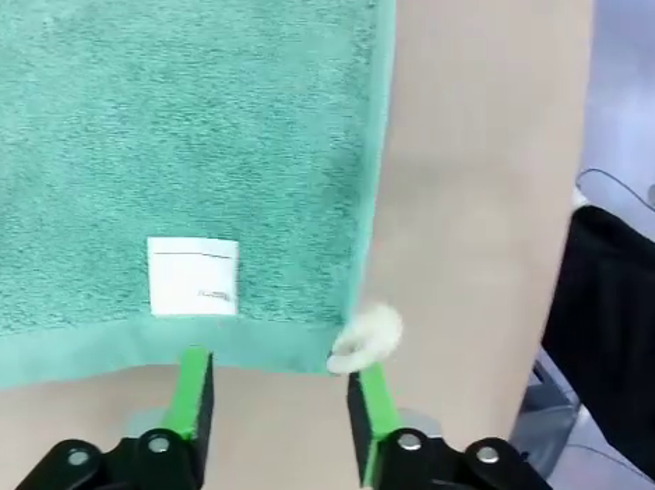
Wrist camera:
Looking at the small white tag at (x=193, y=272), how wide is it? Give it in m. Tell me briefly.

Measured across, the small white tag at (x=193, y=272) comes to 0.03 metres.

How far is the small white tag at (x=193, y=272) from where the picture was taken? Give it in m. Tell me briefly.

The small white tag at (x=193, y=272) has a depth from the camera of 0.18 metres.

